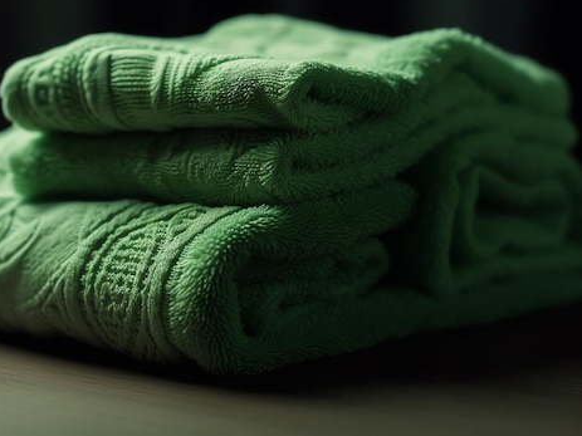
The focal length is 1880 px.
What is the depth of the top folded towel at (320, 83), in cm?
107.6
